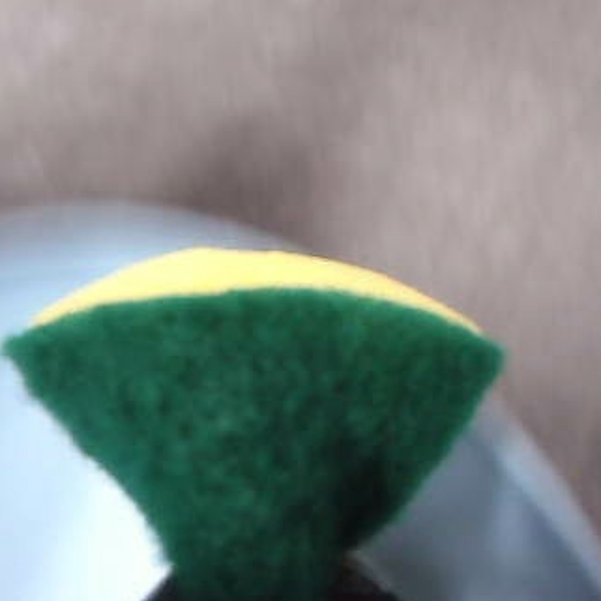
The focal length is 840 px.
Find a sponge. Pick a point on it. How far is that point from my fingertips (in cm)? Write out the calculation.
Where the fingertips would meet: pixel (266, 531), depth ≈ 13.4 cm
Sponge: pixel (272, 397), depth ≈ 9.0 cm
Forward = object depth - fingertip depth = 9.0 - 13.4 = -4.4 cm
Right of the fingertips ≈ 0.1 cm
Down from the fingertips ≈ -2.3 cm
Total distance = sqrt(forward^2 + right^2 + down^2) = sqrt((-4.4)^2 + 0.1^2 + (-2.3)^2) = 5.0 cm
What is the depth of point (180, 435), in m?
0.090
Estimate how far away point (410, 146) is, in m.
0.327
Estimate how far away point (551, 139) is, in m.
0.318
